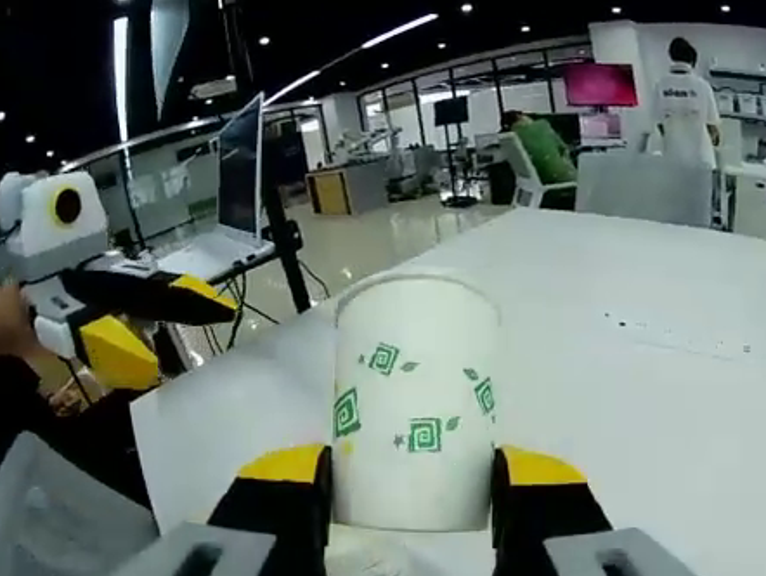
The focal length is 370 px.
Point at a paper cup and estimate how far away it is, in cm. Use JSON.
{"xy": [416, 330], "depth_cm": 11.3}
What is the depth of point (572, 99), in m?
2.405
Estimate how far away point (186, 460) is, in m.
0.334
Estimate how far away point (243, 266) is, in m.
0.511
